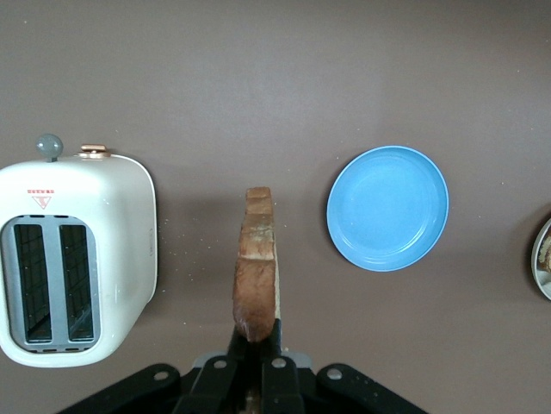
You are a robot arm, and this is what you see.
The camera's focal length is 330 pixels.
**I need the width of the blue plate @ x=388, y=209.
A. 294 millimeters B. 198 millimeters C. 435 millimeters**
B

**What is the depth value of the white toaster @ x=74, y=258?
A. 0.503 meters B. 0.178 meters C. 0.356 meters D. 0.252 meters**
C

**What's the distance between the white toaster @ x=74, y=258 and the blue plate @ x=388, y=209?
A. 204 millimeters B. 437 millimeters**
B

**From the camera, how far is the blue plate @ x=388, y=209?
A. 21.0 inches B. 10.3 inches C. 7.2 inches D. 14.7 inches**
A

